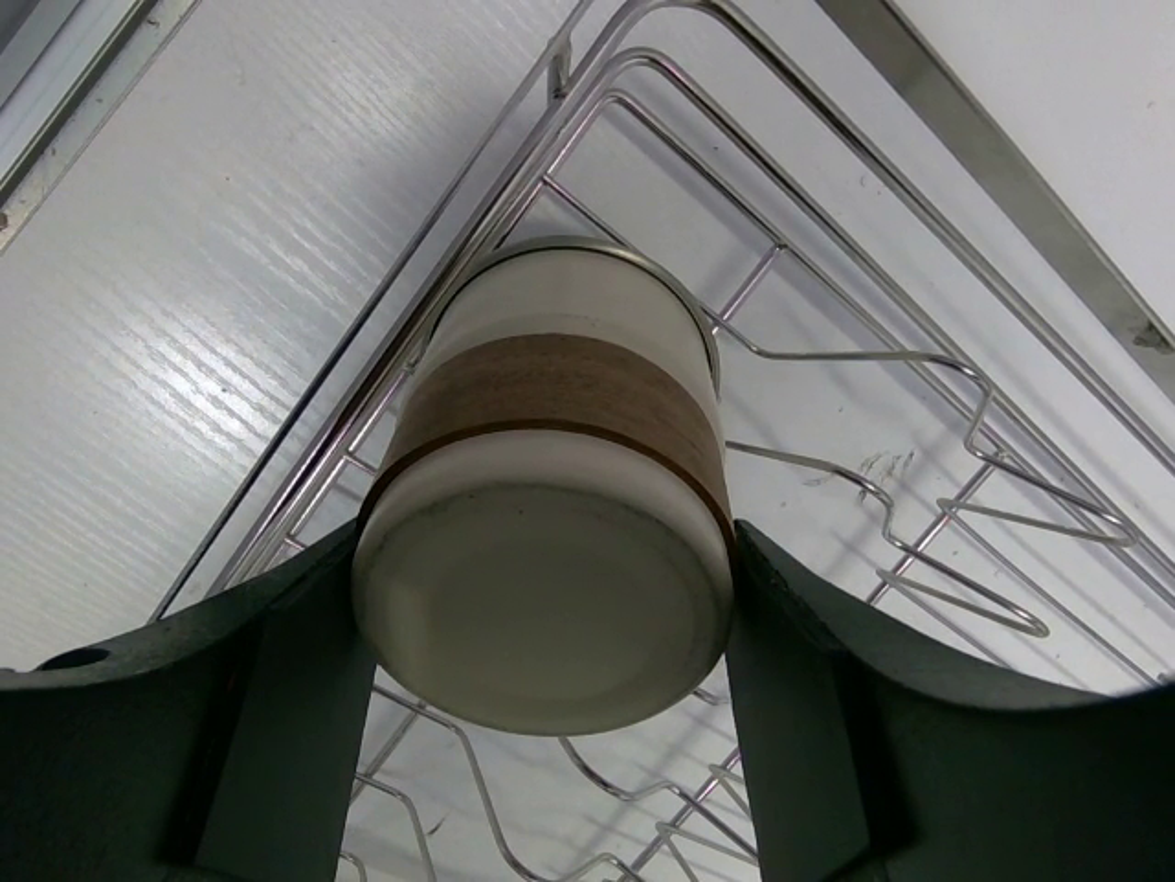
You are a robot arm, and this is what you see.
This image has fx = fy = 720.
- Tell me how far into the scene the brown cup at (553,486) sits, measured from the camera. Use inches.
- 4.0 inches
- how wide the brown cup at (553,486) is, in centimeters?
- 5.8 centimeters
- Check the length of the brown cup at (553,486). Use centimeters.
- 10.3 centimeters
